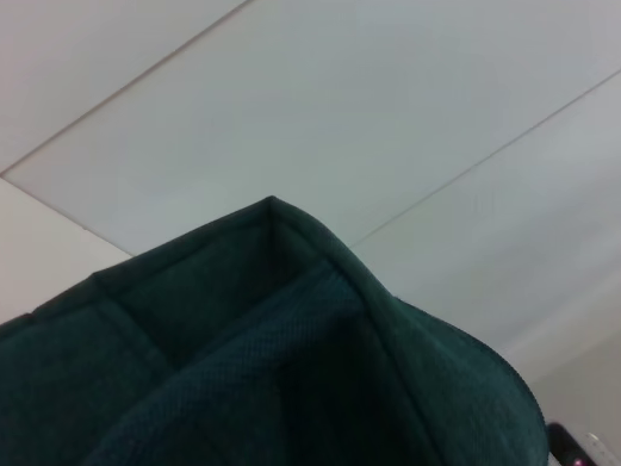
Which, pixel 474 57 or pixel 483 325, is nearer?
pixel 474 57

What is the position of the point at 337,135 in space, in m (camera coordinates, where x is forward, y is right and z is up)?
(0.633, 0.024, 0.086)

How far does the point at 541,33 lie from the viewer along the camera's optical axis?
0.645 meters

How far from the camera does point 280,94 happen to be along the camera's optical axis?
1.851 feet

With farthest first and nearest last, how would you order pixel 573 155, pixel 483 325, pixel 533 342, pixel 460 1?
pixel 533 342 > pixel 483 325 > pixel 573 155 > pixel 460 1

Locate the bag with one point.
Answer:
(269,377)

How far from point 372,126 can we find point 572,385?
1248 millimetres

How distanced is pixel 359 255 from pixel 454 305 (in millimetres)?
299

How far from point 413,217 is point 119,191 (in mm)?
353

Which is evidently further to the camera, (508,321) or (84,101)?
(508,321)

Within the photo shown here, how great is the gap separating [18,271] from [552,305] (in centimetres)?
100.9

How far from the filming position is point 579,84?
742mm

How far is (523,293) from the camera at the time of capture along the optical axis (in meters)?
1.163

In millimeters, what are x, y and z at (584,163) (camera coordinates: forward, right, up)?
(889, 333, 84)

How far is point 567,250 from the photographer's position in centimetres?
109.8

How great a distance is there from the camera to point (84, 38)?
0.452m

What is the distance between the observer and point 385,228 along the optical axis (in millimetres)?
799

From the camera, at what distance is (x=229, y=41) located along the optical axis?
0.501 meters
